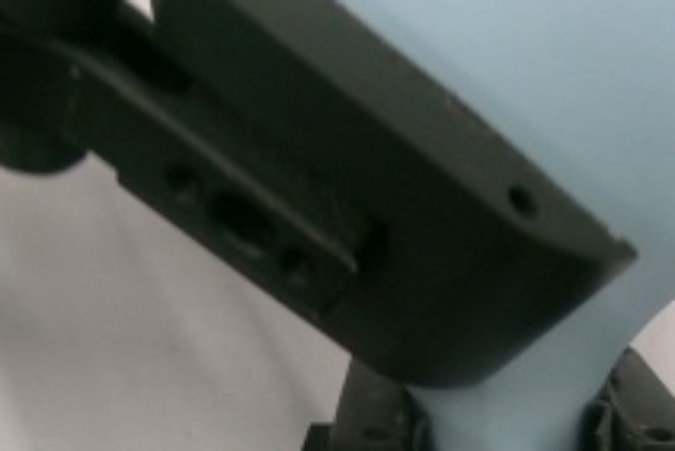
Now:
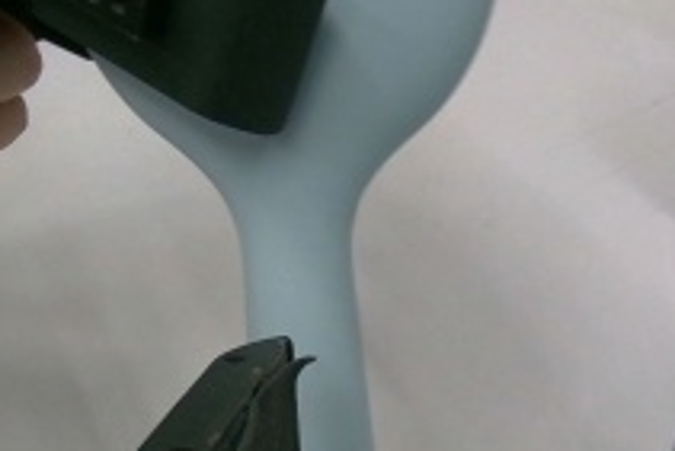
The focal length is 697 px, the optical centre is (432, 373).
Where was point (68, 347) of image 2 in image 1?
[20, 195]
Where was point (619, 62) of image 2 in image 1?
out of view
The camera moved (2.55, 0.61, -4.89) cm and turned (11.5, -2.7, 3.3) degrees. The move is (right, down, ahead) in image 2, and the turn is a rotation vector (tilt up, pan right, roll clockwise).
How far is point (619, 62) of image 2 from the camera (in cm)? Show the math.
In image 1: out of view, so can't triangulate
Depth: about 36.1 cm
